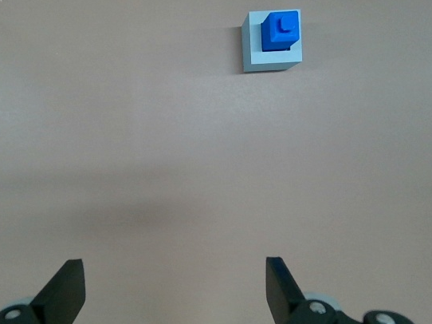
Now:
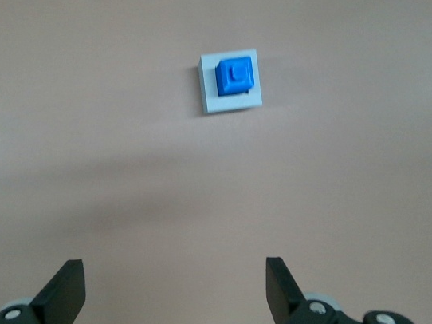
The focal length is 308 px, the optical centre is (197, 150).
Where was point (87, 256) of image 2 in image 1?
[126, 197]
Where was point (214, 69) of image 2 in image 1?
[259, 25]
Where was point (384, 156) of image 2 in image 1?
[412, 124]
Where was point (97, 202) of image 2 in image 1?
[139, 147]
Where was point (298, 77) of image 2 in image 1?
[335, 43]
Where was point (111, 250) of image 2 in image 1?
[149, 193]
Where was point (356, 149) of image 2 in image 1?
[386, 115]
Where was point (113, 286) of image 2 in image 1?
[148, 226]
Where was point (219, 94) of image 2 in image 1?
[263, 49]
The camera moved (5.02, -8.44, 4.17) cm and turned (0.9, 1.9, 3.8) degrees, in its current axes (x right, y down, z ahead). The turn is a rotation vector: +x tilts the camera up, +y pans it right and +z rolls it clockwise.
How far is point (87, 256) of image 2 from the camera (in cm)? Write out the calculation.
In image 1: (126, 197)
Lens distortion: small
With the camera's turn undone = (126, 197) rotated by (-0.9, -1.9, -3.8) degrees = (118, 207)
Shift in y = 207 - 256 = -49 px
Pixels from centre = 207 - 150 = 57 px
Depth = (focal length * move down - pixels from centre * move ahead) / shift = (308 * (-8.44) - 57 * 4.17) / (-49) = (-2599.52 - 237.69) / (-49) = -2837.21 / (-49) = 57.9 cm
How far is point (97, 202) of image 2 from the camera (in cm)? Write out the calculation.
In image 1: (139, 147)
Lens distortion: small
With the camera's turn undone = (139, 147) rotated by (-0.9, -1.9, -3.8) degrees = (128, 156)
Shift in y = 156 - 202 = -46 px
Pixels from centre = 156 - 150 = 6 px
Depth = (focal length * move down - pixels from centre * move ahead) / shift = (308 * (-8.44) - 6 * 4.17) / (-46) = (-2599.52 - 25.02) / (-46) = -2624.54 / (-46) = 57.1 cm
